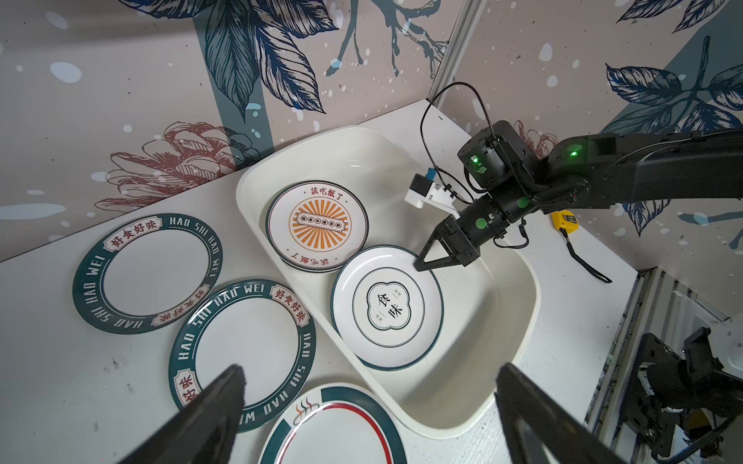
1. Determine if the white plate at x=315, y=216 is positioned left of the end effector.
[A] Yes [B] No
[A]
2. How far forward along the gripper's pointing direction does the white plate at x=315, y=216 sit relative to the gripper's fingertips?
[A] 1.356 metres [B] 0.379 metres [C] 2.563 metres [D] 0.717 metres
[B]
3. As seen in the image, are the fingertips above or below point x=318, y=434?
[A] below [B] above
[B]
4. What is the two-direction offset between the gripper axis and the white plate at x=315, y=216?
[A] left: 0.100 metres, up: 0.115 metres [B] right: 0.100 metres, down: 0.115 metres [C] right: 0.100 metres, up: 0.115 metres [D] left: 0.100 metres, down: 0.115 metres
[D]
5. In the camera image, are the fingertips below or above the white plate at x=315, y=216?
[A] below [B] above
[A]
